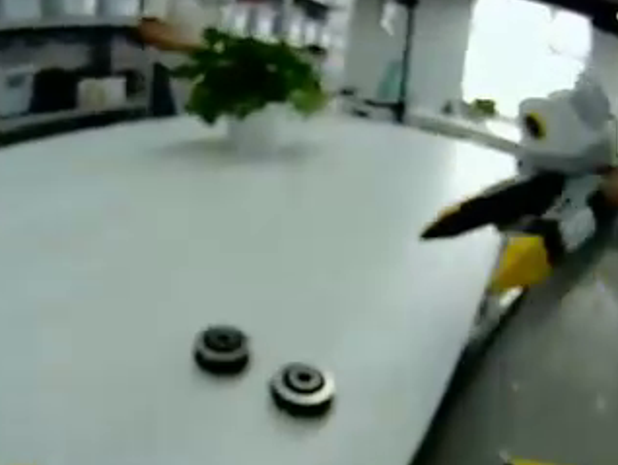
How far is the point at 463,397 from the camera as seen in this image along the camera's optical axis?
0.260 metres

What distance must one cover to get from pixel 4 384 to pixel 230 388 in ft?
0.558

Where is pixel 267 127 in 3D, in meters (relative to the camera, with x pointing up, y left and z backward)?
(0.203, 0.077, -0.775)

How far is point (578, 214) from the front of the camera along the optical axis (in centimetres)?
25.6

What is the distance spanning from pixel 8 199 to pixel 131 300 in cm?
40.1

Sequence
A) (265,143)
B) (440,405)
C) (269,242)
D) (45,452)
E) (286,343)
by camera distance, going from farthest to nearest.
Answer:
(265,143), (269,242), (286,343), (440,405), (45,452)

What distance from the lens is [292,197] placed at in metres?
0.552

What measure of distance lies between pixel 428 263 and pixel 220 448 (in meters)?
0.289

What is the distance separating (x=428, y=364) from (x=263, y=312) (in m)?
0.137

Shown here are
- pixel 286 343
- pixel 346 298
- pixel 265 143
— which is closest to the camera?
pixel 286 343

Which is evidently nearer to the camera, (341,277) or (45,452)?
(45,452)

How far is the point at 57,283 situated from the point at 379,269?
316 mm

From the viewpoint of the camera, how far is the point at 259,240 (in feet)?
1.436

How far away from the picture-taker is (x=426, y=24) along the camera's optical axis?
13.384 feet

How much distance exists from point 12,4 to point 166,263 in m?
1.815

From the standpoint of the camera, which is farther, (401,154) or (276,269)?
(401,154)

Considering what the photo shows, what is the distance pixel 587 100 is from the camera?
250 millimetres

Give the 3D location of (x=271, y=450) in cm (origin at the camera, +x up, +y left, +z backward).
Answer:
(-12.4, 2.0, -21.3)

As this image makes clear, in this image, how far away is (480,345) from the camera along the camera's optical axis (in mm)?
308

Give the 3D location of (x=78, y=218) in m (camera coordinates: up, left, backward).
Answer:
(0.024, 0.290, -0.468)

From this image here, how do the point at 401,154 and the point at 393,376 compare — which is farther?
the point at 401,154

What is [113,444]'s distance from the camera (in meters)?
0.201

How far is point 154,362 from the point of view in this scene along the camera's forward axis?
267 millimetres
